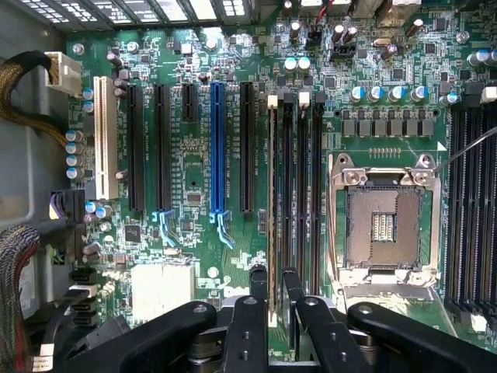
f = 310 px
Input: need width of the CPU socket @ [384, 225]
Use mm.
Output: The CPU socket @ [384, 225] is approximately 77mm in width.
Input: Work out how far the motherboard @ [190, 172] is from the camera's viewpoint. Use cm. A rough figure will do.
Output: The camera is separated from the motherboard @ [190, 172] by 22cm.
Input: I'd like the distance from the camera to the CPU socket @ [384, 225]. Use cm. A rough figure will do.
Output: The CPU socket @ [384, 225] lies at roughly 21cm from the camera.
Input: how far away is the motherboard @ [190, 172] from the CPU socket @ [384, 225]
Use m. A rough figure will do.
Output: The distance separating the CPU socket @ [384, 225] and the motherboard @ [190, 172] is roughly 0.14m.
